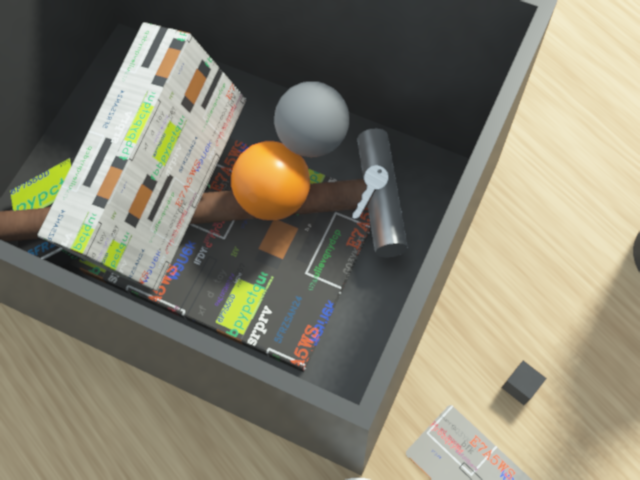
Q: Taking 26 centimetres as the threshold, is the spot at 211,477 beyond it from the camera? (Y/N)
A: Y
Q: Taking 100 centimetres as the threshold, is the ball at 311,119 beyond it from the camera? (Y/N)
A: N
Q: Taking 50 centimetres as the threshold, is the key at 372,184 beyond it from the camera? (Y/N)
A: Y
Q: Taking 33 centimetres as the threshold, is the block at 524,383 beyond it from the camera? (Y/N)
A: Y
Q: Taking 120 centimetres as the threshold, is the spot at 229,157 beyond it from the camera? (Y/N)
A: N
